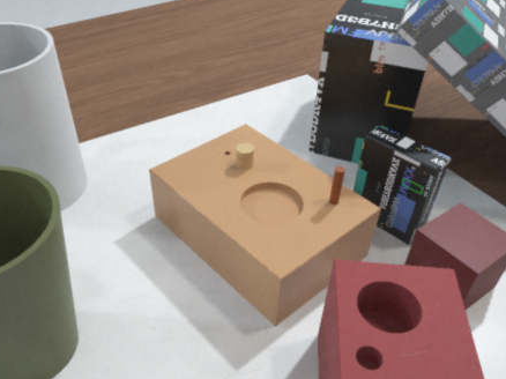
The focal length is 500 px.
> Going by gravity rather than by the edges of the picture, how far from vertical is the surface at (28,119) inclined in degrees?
0 degrees.
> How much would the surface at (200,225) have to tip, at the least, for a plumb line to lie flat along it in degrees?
0 degrees.
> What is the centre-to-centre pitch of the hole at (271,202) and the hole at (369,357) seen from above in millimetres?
126 mm.
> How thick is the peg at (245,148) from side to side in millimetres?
12 mm.
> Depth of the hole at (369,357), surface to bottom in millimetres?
10 mm.
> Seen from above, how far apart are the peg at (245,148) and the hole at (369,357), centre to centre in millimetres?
168 mm.
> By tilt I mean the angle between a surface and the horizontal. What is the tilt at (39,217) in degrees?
83 degrees.
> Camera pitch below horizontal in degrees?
40 degrees.
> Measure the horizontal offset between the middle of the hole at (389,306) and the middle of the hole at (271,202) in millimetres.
107 mm.
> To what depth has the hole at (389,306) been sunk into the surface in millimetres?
24 mm.
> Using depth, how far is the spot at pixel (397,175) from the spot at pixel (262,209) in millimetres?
91 mm.
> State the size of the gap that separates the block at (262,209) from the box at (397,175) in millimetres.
25 mm.
